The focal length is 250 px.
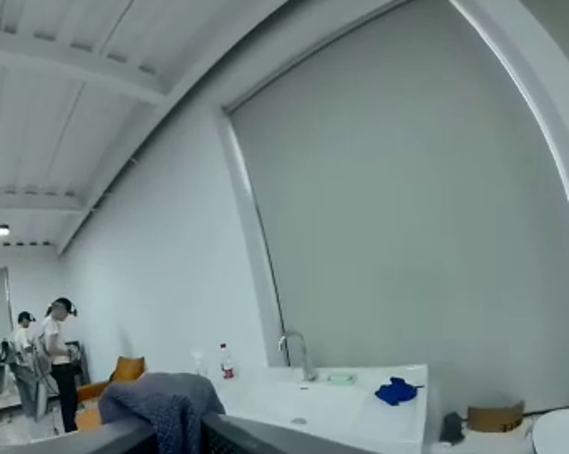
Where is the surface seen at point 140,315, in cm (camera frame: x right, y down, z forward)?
(-128.0, 78.3, 190.9)

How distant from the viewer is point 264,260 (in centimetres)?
151.3

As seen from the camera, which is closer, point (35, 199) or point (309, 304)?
point (309, 304)

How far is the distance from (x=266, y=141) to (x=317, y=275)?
88.1cm

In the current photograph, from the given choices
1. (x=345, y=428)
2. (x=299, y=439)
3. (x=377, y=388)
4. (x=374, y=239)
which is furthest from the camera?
(x=374, y=239)

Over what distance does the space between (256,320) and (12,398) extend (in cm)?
408.9

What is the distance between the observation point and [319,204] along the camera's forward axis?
56.53 inches

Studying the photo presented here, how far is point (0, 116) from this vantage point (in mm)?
1070

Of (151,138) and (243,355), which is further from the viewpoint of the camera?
(151,138)

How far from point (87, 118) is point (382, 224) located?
2.187 metres

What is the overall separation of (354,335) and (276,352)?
438 millimetres

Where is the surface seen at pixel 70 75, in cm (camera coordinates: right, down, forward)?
(-111.7, -98.9, 106.8)

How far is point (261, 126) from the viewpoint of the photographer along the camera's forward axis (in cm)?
166.7

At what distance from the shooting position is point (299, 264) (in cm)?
145.0

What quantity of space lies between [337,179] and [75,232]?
3593mm

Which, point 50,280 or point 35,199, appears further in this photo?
point 50,280

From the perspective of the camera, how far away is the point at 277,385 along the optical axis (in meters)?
1.095

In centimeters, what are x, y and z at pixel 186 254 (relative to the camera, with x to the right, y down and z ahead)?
(-66.8, 17.6, 165.5)

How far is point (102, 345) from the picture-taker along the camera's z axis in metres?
2.310

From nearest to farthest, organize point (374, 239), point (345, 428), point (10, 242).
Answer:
1. point (345, 428)
2. point (374, 239)
3. point (10, 242)

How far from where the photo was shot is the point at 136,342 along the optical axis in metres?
1.909

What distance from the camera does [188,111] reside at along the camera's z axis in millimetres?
1777

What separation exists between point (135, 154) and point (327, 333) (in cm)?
222.1
